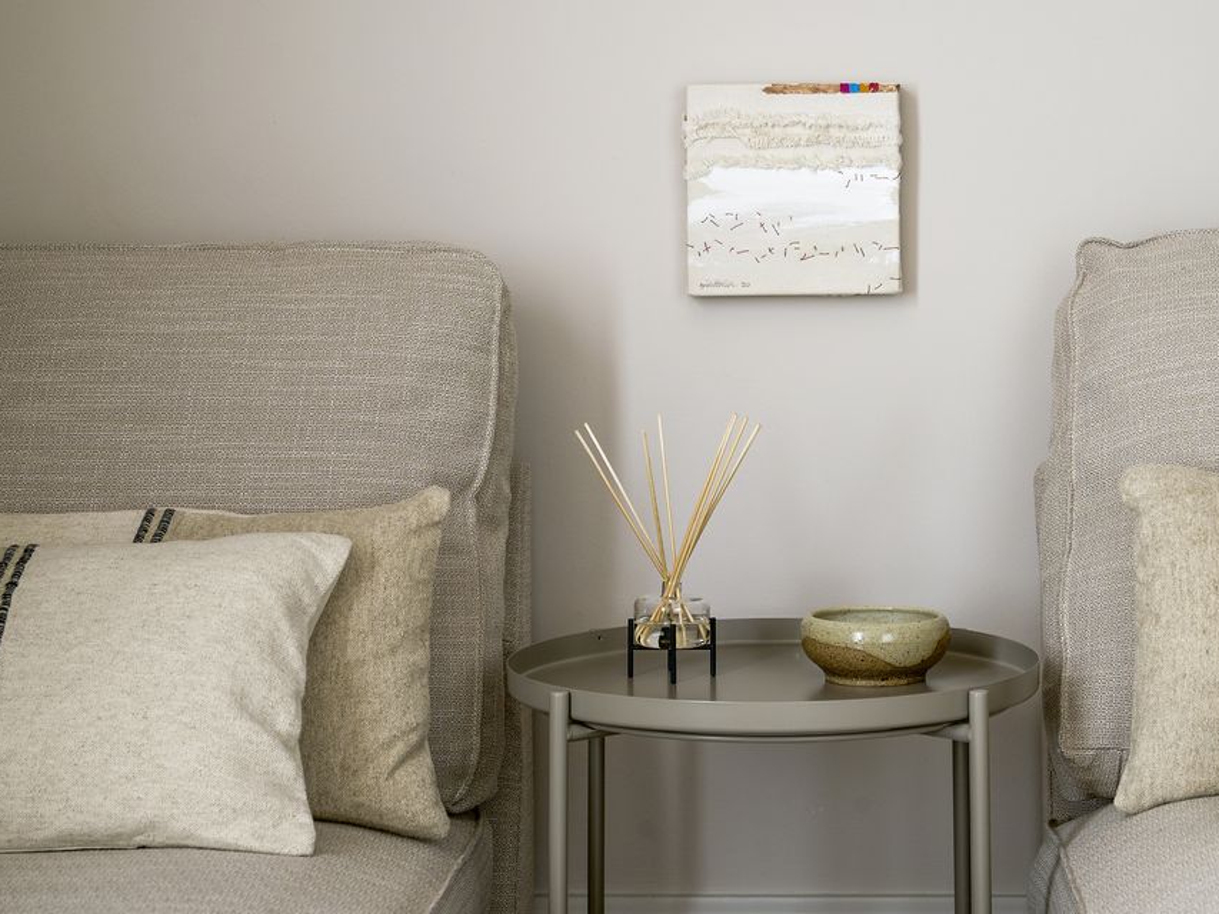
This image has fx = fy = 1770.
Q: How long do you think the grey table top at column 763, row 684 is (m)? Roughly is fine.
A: Roughly 0.4 metres.
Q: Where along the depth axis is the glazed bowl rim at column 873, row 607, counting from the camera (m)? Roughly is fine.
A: Maybe 1.6 metres.
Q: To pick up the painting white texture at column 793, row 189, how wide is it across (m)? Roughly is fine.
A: I'd say 0.2 metres.
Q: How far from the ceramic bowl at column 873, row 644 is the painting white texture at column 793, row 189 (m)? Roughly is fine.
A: I get 0.5 metres.
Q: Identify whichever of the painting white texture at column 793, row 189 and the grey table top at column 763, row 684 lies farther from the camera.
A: The painting white texture sits farther back.
